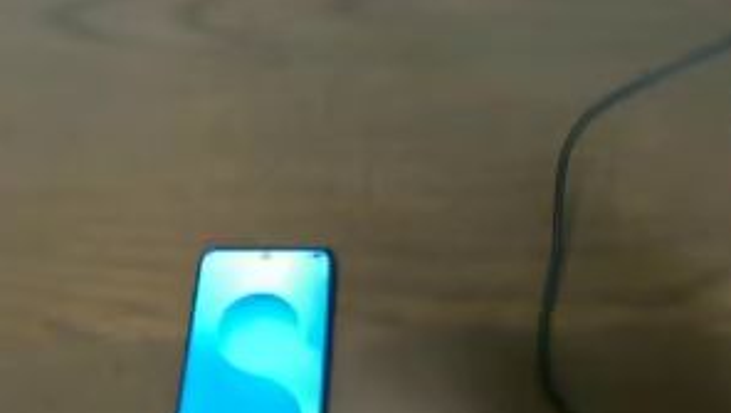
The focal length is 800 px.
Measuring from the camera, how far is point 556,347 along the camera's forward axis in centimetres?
41.4

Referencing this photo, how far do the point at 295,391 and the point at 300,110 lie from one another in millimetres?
190

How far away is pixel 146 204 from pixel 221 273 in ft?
0.24

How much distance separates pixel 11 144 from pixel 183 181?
0.402 feet

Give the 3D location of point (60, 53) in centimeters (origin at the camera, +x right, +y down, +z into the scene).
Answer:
(-21.0, -10.4, 55.0)

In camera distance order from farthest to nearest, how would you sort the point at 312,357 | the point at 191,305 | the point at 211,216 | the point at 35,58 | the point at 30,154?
the point at 35,58 > the point at 30,154 > the point at 211,216 > the point at 191,305 > the point at 312,357

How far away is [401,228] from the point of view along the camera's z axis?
459 mm

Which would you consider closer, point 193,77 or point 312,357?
point 312,357

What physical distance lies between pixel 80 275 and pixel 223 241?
8.5 centimetres

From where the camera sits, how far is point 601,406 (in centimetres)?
39.5

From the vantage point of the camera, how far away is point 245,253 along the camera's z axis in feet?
1.47

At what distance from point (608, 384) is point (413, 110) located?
0.669ft

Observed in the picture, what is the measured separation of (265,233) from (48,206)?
137 mm

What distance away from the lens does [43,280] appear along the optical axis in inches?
17.79

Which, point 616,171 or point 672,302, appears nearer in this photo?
point 672,302

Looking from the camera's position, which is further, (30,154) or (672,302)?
(30,154)

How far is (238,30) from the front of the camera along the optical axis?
55.2 cm

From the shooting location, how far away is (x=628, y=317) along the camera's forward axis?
42.3 centimetres

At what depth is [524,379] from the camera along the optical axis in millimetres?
405

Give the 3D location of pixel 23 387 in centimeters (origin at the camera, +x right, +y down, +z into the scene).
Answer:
(-18.5, 9.7, 41.5)

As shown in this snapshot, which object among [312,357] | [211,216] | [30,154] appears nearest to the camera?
[312,357]

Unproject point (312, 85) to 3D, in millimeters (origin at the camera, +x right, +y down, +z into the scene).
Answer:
(-35, -77, 522)

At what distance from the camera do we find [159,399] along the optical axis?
1.339ft
